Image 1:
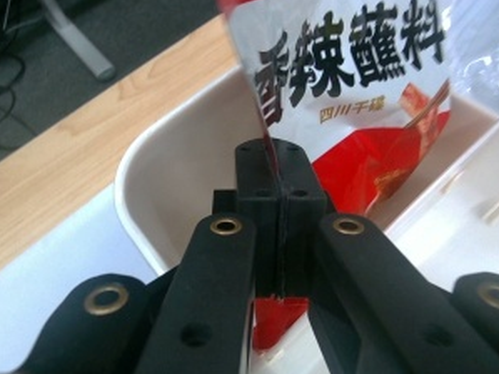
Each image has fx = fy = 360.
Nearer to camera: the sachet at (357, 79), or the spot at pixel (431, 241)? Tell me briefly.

The nearer one is the sachet at (357, 79).

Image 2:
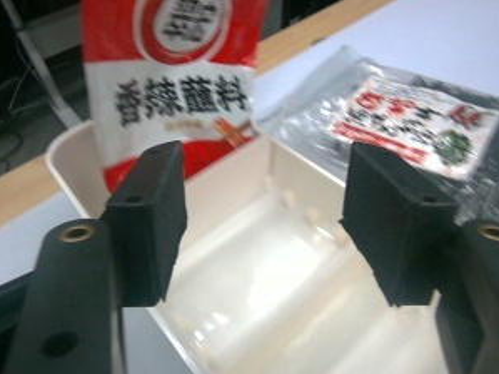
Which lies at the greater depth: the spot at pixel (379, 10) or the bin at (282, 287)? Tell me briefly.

The spot at pixel (379, 10) sits farther back.

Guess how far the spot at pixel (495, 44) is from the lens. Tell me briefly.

18.0 inches.

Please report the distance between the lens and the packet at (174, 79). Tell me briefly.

Estimated at 9.6 inches.

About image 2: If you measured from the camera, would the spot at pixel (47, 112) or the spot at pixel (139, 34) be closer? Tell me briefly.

The spot at pixel (139, 34) is nearer.

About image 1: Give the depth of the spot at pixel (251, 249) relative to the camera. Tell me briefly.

It's about 2.8 inches away.

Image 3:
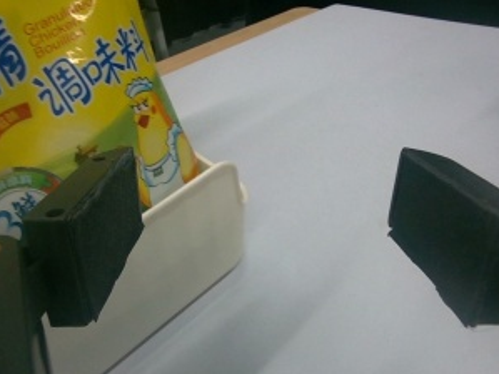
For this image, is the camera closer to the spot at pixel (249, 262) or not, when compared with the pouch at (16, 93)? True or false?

false

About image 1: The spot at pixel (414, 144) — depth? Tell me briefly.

That's 6.0 inches.

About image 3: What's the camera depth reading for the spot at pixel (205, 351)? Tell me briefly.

7.5 inches from the camera.

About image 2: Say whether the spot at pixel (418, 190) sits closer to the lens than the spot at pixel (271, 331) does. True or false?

true

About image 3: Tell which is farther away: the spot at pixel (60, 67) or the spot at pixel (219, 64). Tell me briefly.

The spot at pixel (219, 64) is further.

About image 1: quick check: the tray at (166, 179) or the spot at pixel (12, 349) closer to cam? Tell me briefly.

It looks like the tray at (166, 179) is nearer.

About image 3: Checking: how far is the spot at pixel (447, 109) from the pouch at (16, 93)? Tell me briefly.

About 14.4 inches, straight-line.

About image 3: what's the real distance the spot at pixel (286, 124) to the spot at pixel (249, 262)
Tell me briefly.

It's about 6.7 inches.

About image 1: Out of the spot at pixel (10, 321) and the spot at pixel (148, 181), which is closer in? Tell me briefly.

Closer: the spot at pixel (148, 181)

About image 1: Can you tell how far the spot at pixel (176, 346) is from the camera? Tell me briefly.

It's roughly 2.0 inches from the lens.

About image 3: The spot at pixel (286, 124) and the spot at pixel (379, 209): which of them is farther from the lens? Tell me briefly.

The spot at pixel (286, 124).

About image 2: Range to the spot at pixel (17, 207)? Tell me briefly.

The camera is 13.7 inches from the spot at pixel (17, 207).

